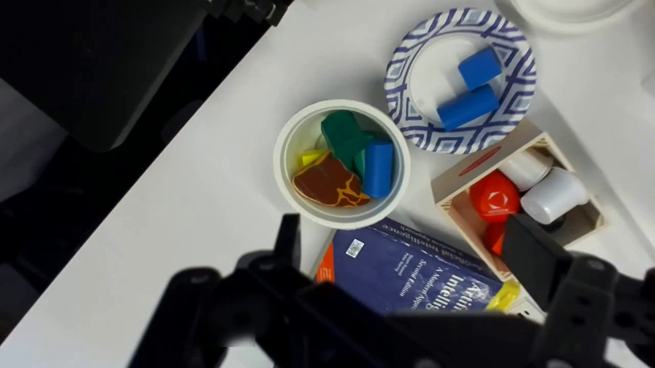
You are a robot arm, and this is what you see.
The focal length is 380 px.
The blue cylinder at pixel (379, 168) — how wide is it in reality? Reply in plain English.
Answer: 1.3 in
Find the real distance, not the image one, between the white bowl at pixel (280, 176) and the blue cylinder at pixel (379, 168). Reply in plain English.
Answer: Looks like 4.6 in.
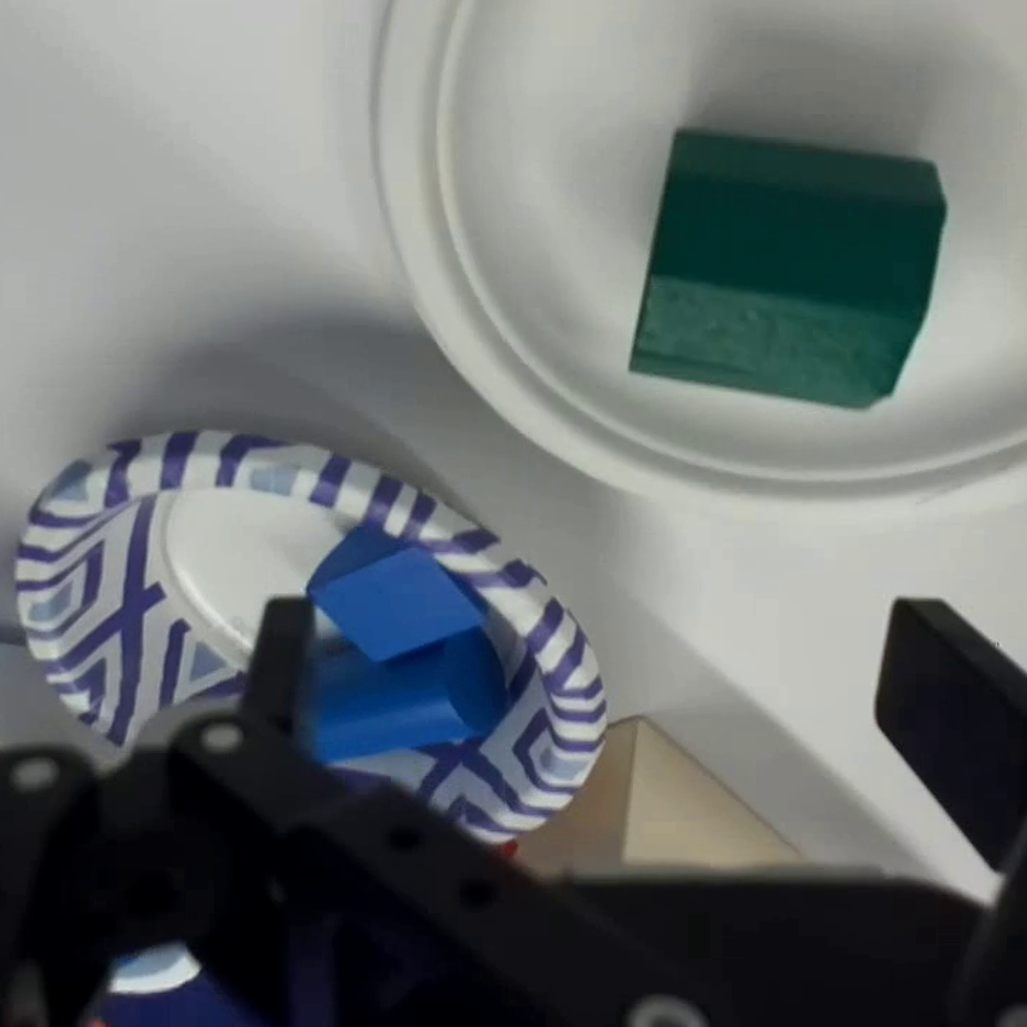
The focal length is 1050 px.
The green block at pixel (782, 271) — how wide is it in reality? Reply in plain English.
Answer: 1.7 in
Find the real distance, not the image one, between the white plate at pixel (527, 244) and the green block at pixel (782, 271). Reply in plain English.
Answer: Looks like 2.0 in.
